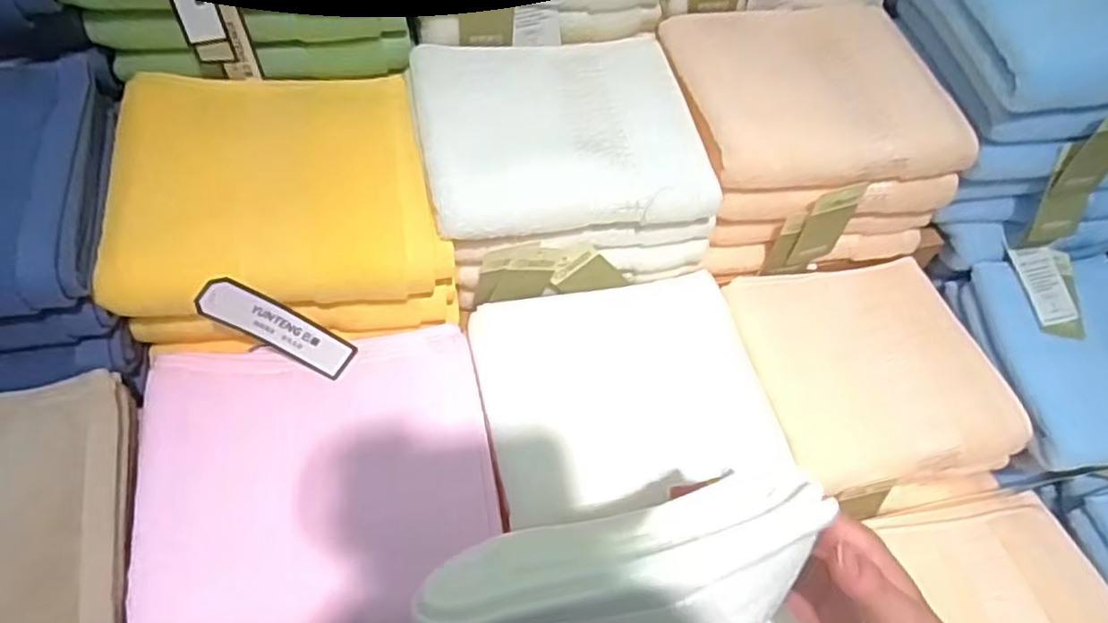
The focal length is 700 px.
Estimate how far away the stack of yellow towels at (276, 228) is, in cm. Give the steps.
Endpoints: (97, 251), (454, 251)
Actual size ≈ 23.5 cm
Size in pixels = 454 - 97 = 357 px
Distance = focal length × actual size / size in pixels = 700 × 23.5 / 357 = 46.1 cm
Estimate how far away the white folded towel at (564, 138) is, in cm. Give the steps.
Endpoints: (420, 146), (695, 124)
Actual size ≈ 18.4 cm
Size in pixels = √((695 - 420)² + (146 - 124)²) = 276 px
Distance = focal length × actual size / size in pixels = 700 × 18.4 / 276 = 46.7 cm
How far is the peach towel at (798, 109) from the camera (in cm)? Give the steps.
Endpoints: (659, 27), (976, 155)
Actual size ≈ 24.7 cm
Size in pixels = √((976 - 659)² + (155 - 27)²) = 342 px
Distance = focal length × actual size / size in pixels = 700 × 24.7 / 342 = 50.6 cm
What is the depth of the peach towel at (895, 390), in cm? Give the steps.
Endpoints: (722, 287), (1031, 437)
Actual size ≈ 24.8 cm
Size in pixels = √((1031 - 722)² + (437 - 287)²) = 343 px
Distance = focal length × actual size / size in pixels = 700 × 24.8 / 343 = 50.6 cm
